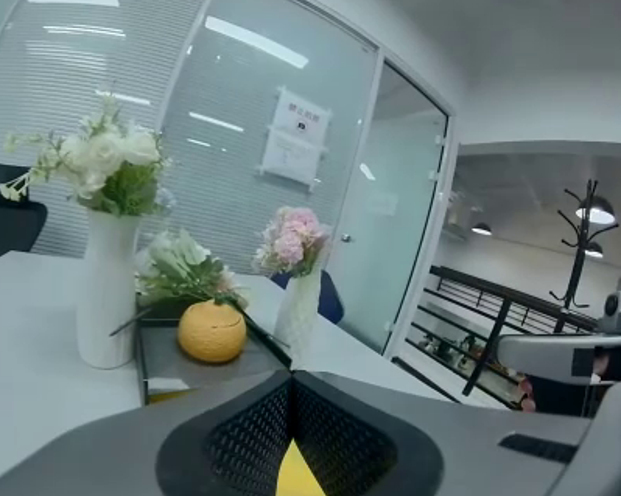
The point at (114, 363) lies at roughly 0.9 feet from the camera.
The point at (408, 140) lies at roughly 6.7 feet from the camera.
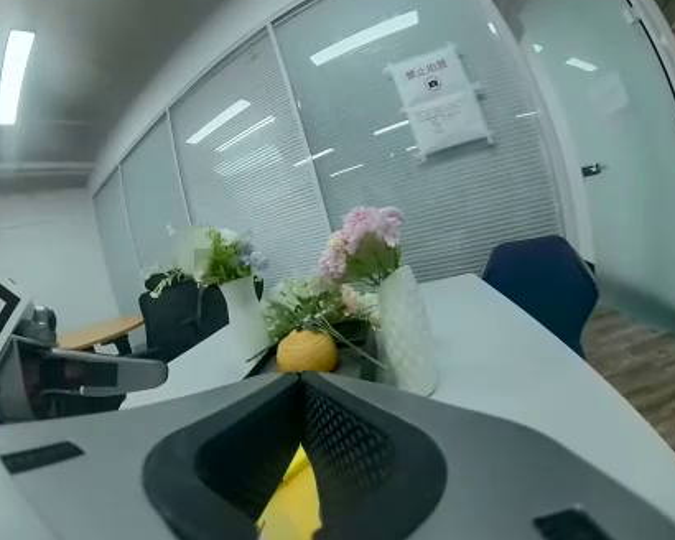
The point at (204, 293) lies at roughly 4.6 feet from the camera.
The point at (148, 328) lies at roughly 5.2 feet from the camera.
